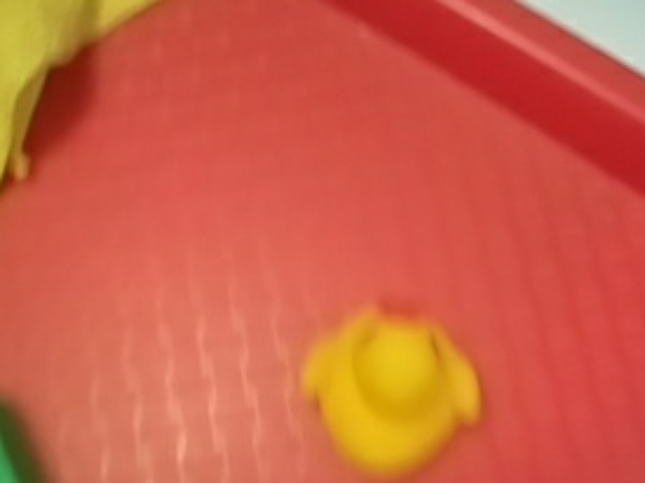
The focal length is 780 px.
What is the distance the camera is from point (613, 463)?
0.523 feet

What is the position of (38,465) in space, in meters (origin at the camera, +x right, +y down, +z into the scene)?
(-0.061, 0.048, 0.165)

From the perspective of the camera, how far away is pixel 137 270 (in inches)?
7.04

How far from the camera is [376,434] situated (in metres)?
0.148

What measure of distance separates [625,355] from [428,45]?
0.086 metres

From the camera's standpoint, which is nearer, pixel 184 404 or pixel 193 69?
pixel 184 404

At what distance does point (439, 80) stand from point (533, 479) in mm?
97

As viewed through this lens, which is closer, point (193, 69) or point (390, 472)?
point (390, 472)

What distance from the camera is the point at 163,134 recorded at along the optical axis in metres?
0.190

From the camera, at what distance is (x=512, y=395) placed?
0.165 m

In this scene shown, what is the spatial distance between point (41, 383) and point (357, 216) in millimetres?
80

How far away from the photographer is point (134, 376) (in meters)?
0.171

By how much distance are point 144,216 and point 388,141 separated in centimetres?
5.9

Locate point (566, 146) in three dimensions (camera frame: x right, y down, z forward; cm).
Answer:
(5.7, -2.3, 18.3)

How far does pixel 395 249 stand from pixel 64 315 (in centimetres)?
7.6

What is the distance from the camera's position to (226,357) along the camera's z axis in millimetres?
171

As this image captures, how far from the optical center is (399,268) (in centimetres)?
17.6

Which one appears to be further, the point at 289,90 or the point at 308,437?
the point at 289,90

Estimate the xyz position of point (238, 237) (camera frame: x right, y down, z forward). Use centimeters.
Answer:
(-1.9, -0.1, 18.1)

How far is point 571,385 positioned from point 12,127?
0.138m

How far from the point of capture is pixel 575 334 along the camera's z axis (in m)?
0.169
